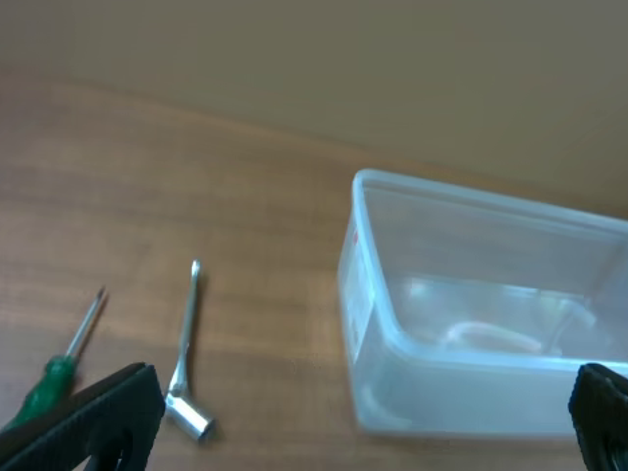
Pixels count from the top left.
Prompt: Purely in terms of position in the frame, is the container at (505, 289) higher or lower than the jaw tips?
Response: higher

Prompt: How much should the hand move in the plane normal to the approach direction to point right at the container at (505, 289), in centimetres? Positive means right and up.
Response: 14.1, -18.3

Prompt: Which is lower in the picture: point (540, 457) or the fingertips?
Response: point (540, 457)

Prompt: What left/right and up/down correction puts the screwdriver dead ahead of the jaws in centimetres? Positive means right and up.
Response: -17.5, -11.1

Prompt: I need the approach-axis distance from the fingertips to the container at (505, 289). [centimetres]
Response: 31.2

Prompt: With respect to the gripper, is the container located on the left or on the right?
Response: right

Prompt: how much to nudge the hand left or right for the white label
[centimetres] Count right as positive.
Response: -0.7

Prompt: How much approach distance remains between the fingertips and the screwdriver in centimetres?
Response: 10.1

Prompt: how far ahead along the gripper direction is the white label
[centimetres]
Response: 18.2

